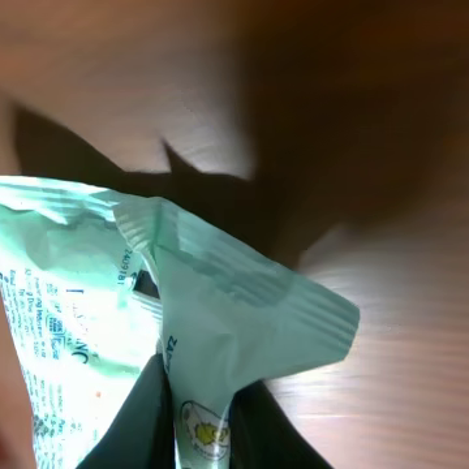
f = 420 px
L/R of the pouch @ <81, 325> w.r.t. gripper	Left
